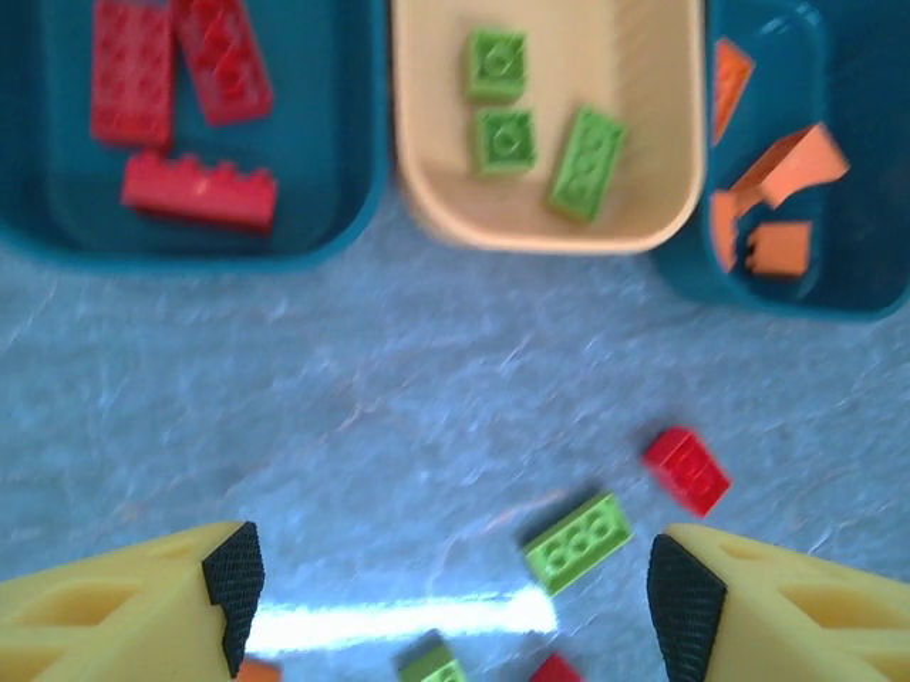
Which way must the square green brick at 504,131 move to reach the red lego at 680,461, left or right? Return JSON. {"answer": "right"}
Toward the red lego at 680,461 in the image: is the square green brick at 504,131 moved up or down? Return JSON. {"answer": "down"}
